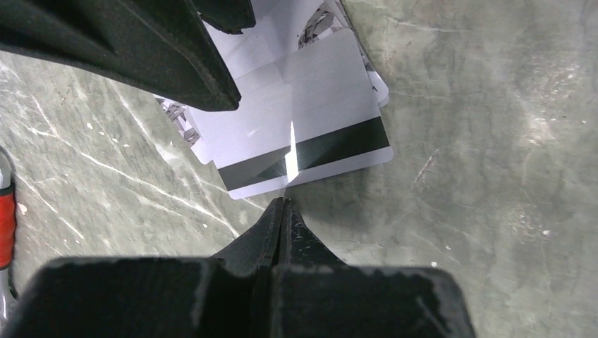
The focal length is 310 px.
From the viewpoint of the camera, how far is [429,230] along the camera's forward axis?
0.133 meters

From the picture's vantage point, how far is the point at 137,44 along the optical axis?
0.075 meters

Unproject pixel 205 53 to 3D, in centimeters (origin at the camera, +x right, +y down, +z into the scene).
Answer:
(-2.4, -3.1, 7.9)

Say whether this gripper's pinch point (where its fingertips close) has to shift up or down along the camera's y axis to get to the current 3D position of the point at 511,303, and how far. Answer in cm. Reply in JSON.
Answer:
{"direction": "down", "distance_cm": 4.1}

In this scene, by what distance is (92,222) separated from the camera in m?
0.224

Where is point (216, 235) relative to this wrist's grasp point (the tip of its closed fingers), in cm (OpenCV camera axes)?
(-4.3, 2.1, 3.2)

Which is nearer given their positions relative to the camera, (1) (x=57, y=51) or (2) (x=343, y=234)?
(1) (x=57, y=51)

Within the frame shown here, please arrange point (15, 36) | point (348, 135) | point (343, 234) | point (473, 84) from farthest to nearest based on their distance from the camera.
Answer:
point (343, 234) > point (348, 135) > point (473, 84) > point (15, 36)

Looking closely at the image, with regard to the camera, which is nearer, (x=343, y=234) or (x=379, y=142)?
(x=379, y=142)

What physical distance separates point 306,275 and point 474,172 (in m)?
0.109

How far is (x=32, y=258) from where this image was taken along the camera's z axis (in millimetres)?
281

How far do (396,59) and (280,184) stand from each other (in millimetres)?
77

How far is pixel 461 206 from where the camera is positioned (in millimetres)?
125

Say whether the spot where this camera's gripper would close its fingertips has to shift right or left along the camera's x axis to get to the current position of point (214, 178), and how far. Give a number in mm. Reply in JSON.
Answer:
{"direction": "left", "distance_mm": 40}

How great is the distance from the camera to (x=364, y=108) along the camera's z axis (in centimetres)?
12.0

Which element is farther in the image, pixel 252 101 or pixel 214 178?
pixel 214 178

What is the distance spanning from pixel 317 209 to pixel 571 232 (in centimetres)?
10.0

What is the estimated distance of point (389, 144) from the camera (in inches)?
4.90

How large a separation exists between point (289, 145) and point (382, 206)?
0.050 metres

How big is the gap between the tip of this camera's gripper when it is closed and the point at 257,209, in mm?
21

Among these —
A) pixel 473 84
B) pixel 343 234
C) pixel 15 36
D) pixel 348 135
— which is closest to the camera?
pixel 15 36

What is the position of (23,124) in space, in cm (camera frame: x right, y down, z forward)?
(-19.3, -3.2, 21.1)

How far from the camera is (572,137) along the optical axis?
103 mm

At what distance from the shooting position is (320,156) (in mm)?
136

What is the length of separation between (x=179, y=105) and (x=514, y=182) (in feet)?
0.504

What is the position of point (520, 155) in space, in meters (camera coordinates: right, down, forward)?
(0.081, -0.005, 0.110)
